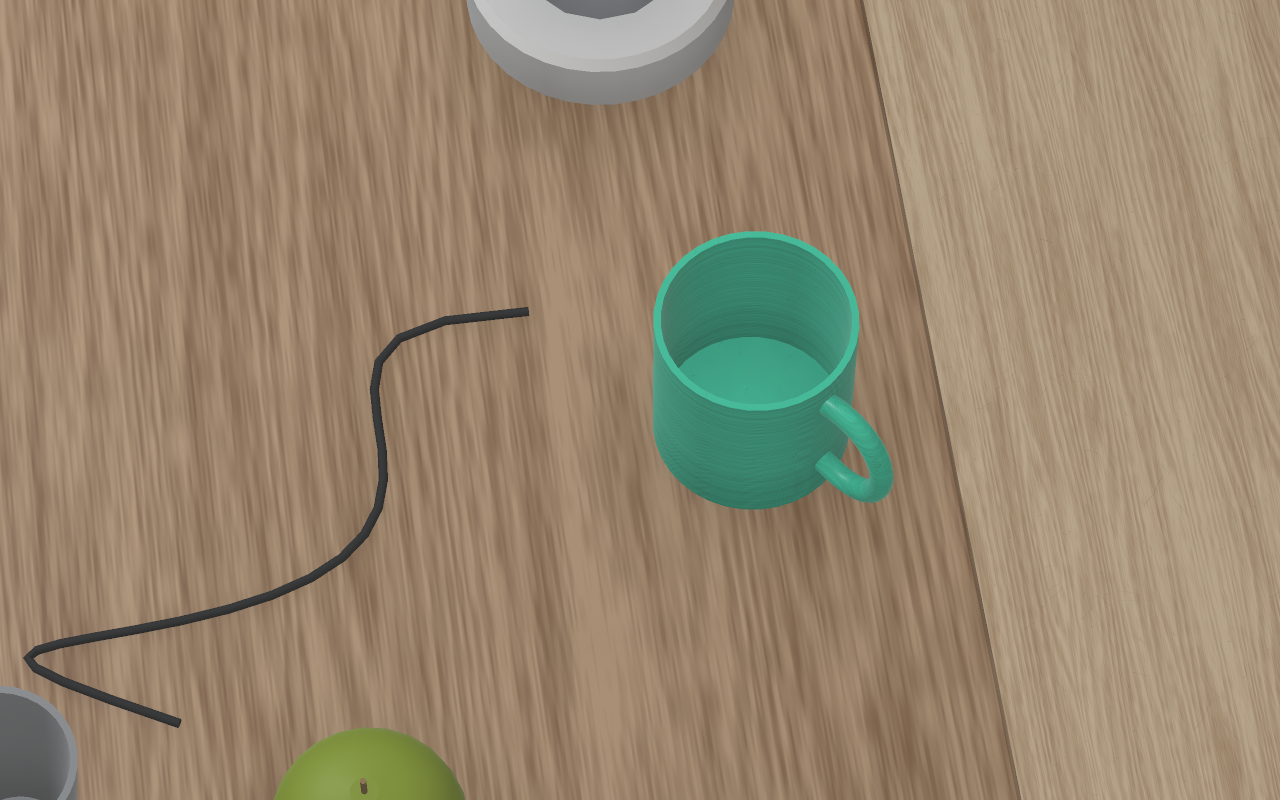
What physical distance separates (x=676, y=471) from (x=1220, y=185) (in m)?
1.078

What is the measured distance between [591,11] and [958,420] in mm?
897

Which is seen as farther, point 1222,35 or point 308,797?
point 1222,35

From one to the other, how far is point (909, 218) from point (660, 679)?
106.7 cm

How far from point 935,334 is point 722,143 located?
881mm

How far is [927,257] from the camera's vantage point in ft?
9.296

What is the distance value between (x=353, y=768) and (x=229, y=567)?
0.154 meters

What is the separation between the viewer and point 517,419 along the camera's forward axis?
1.877 meters

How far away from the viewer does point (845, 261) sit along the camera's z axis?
75.35 inches

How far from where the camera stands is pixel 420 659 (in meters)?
1.823

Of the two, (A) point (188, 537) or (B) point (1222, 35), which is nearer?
(A) point (188, 537)

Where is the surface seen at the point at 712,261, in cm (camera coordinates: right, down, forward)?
(3.0, -5.8, 182.6)

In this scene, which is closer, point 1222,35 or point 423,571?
point 423,571

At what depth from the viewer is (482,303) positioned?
190.4cm

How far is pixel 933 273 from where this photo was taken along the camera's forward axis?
2.828 meters

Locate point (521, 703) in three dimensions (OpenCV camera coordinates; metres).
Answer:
(-0.049, 0.125, 1.814)

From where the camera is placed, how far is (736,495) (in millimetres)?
1846

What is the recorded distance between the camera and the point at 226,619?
1832mm

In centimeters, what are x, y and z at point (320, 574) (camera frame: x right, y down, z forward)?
(-13.4, 7.3, 183.8)

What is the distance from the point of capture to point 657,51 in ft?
6.315

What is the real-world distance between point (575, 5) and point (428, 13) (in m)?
0.082

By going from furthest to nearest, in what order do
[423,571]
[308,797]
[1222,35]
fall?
[1222,35] → [423,571] → [308,797]

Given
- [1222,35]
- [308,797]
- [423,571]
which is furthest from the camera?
[1222,35]
